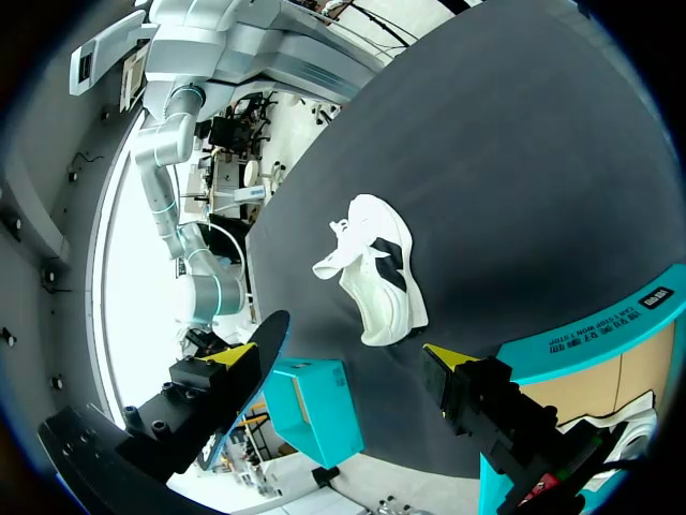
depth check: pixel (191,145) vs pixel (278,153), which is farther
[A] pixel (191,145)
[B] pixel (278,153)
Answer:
B
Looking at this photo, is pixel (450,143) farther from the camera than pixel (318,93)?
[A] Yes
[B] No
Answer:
B
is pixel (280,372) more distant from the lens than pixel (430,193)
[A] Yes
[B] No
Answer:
A
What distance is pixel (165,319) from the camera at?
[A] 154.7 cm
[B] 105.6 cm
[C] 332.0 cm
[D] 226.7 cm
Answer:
D
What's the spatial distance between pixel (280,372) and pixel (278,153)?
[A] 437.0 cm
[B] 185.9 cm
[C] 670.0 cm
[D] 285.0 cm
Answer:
D
